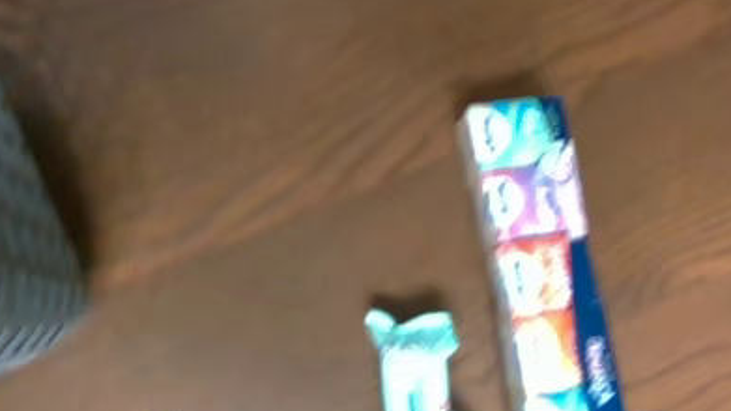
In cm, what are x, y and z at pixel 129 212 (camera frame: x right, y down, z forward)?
(-18.0, 0.6, 48.4)

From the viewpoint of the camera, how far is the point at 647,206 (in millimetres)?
491

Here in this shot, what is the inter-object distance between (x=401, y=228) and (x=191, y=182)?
16.8 centimetres

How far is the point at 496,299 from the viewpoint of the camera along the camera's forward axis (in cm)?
46.7

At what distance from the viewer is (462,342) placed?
0.466m

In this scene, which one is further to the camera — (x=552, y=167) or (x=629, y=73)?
(x=629, y=73)

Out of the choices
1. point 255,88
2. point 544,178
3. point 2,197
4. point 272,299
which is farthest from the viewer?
point 255,88

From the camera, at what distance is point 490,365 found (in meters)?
0.463

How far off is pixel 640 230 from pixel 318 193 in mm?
267

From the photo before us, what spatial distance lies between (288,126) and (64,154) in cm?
17.3

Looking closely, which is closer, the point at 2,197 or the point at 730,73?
the point at 2,197

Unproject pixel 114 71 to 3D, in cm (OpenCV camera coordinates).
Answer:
(-19.7, -10.5, 50.8)

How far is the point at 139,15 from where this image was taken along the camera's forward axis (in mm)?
518

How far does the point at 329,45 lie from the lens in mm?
516

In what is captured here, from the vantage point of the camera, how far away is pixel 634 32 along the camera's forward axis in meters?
0.524

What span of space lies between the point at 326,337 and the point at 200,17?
0.916 ft

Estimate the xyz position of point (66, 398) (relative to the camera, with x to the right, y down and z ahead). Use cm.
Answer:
(-21.9, 14.3, 45.4)

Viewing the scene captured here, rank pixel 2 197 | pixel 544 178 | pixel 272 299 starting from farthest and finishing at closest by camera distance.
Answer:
pixel 272 299, pixel 544 178, pixel 2 197

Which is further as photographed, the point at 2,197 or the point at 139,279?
the point at 139,279

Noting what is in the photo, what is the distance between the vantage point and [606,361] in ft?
1.335

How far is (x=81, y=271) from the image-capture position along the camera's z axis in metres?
0.472

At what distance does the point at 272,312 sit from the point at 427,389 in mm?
135

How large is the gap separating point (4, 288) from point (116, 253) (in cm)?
17.6
